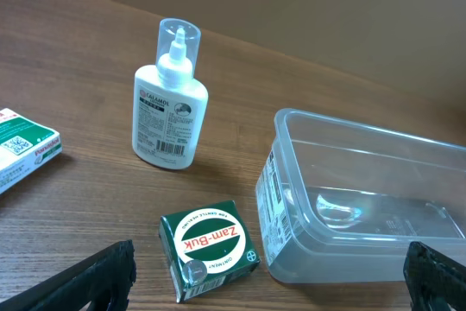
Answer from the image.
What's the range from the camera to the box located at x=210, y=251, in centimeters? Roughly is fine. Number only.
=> 21
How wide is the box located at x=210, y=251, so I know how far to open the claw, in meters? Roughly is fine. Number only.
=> 0.06
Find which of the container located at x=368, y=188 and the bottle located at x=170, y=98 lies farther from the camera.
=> container
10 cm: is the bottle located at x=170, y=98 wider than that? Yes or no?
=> no
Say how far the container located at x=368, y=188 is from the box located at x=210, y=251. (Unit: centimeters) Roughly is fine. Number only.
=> 23
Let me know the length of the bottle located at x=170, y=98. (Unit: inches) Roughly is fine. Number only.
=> 5
